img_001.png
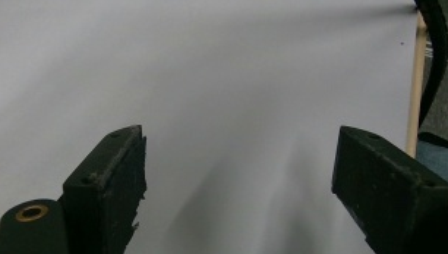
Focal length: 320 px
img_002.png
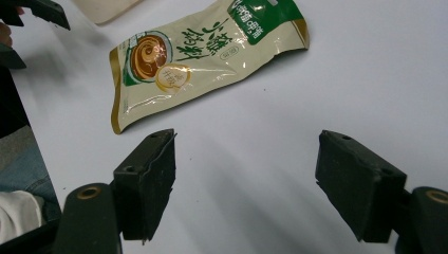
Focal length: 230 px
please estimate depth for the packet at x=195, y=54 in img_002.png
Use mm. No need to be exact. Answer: 204 mm
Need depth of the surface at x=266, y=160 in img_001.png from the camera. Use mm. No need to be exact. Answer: 144 mm
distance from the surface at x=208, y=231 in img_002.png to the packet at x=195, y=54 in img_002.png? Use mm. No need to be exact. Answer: 146 mm
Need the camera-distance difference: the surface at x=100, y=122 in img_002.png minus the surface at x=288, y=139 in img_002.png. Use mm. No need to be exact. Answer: 63 mm
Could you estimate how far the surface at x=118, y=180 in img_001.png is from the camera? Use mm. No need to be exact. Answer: 73 mm
